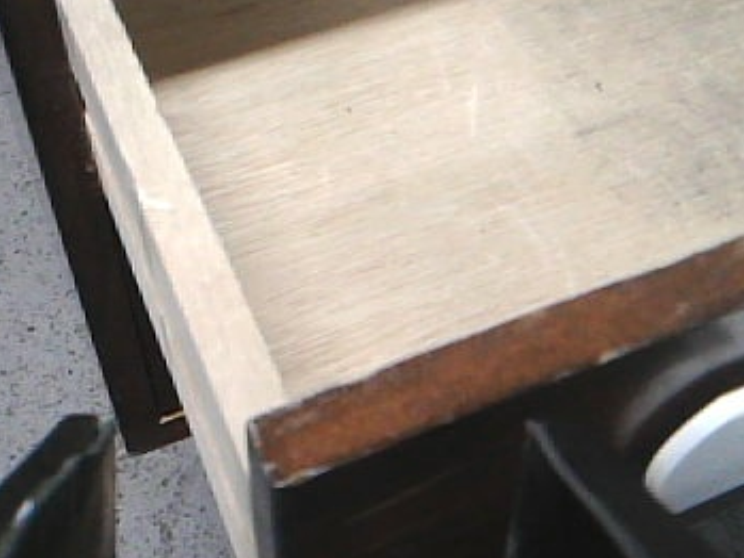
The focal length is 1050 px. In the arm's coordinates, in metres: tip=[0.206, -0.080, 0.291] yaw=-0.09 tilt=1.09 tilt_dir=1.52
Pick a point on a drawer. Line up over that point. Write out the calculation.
Drawer: at (495, 71)
Where the gripper would land: (315, 492)
Gap right in the picture ≈ 0.041 m
Gap up in the picture ≈ 0.145 m
Picture right, in the arm's axes = (cos(yaw), sin(yaw)) = (cos(-0.09), sin(-0.09)) = (0.996, -0.090)
Picture up, in the arm's axes = (-sin(yaw), cos(yaw)) = (0.090, 0.996)
Move = gap right × picture right + gap up × picture up = 0.041 × (0.996, -0.090) + 0.145 × (0.090, 0.996) = (0.054, 0.141) m
New position = tip + move = (0.206, -0.080) + (0.054, 0.141) = (0.260, 0.061) m
Distance to move = √(0.054² + 0.141²) = 0.151 m
Lined up before moving (within 0.02 m)? 0.151 ≥ 0.02, so no
